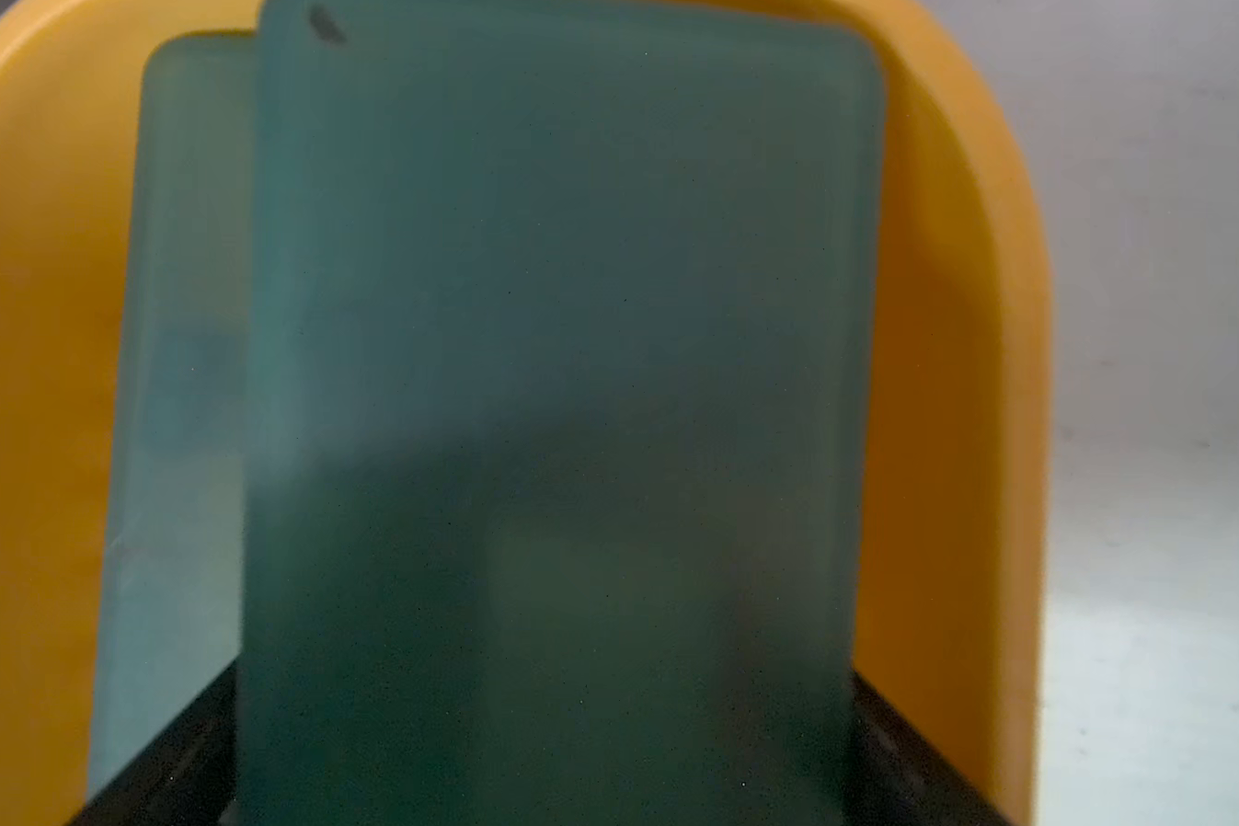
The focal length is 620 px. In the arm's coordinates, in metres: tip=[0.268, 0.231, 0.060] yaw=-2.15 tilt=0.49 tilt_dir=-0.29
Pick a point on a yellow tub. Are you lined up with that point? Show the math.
Yellow tub: at (13, 349)
Going straight down, the gripper lands at: (568, 555)
Offset right in the picture ≈ -0.089 m
Offset up in the picture ≈ 0.045 m
Picture right, in the arm's axes = (cos(yaw), sin(yaw)) = (cos(-2.15), sin(-2.15)) = (-0.547, -0.837)
Picture up, in the arm's axes = (-sin(yaw), cos(yaw)) = (0.837, -0.547)
Move = offset right · picture right + offset up · picture up = -0.089 · (-0.547, -0.837) + 0.045 · (0.837, -0.547) = (0.086, 0.050) m
Goal = tip + move = (0.268, 0.231) + (0.086, 0.050) = (0.354, 0.281) m
Length of the move = √(0.086² + 0.050²) = 0.099 m
Lined up (within 0.02 m)? 0.099 ≥ 0.02, so no
